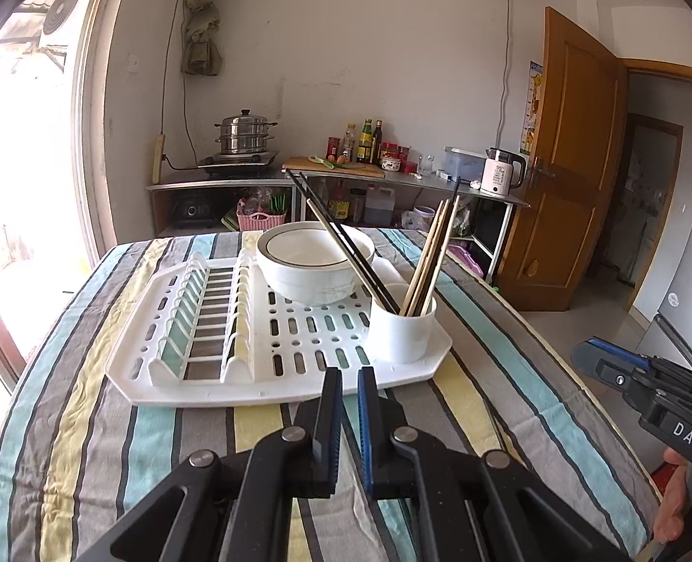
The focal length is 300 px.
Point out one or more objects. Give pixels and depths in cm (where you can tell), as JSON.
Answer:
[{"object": "white cup", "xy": [401, 329], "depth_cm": 28.3}, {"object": "chopsticks", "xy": [429, 261], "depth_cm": 32.0}, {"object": "striped tabletop", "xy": [114, 445]}]

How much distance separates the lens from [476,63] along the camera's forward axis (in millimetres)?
1296

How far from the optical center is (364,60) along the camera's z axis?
131.4cm

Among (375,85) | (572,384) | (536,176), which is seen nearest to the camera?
(572,384)

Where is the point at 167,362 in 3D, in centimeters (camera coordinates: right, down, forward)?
(-17.8, 7.9, 25.0)

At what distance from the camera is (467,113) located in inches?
57.51

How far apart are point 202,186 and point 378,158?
36.89 inches

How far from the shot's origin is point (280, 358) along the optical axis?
1.005 ft

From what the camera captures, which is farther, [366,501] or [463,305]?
[463,305]

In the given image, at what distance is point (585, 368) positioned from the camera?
0.425 feet

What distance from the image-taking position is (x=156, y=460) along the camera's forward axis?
0.179m

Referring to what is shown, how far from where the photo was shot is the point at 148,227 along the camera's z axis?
3.846ft

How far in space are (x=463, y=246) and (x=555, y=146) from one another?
0.857m

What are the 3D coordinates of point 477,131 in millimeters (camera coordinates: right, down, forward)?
(788, -919, 1514)

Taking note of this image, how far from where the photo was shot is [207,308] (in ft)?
1.194

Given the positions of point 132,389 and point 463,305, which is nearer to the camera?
point 132,389

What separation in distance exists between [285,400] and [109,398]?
196 millimetres

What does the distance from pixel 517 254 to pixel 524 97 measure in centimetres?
105.6
